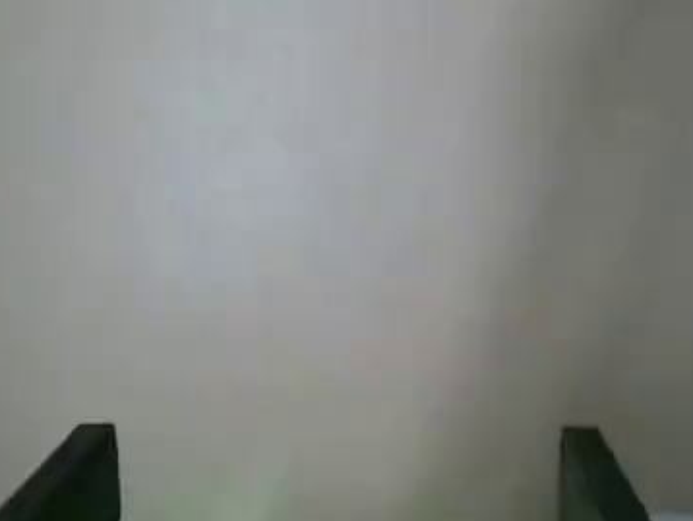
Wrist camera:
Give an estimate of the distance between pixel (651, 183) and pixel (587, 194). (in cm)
Best guess: 5.1 cm.
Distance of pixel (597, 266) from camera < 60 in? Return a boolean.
true
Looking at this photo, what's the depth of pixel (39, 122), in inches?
23.9 in from the camera.
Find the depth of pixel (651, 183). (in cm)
About 58.0 cm from the camera.
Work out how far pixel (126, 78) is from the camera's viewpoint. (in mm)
Pixel (126, 78) sits about 587 mm away.
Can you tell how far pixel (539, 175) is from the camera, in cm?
About 58.6 cm from the camera.
